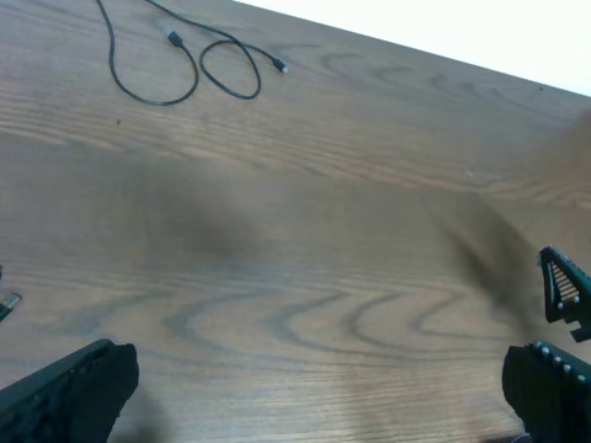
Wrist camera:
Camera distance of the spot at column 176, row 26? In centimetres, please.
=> Approximately 63.8 centimetres.
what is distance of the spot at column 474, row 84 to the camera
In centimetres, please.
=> Approximately 82.9 centimetres.
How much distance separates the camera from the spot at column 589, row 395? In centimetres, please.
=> Approximately 6.6 centimetres.
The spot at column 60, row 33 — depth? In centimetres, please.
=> Approximately 56.8 centimetres.
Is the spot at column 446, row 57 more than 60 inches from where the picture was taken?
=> No.
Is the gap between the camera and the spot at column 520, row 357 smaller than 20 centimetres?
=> Yes.
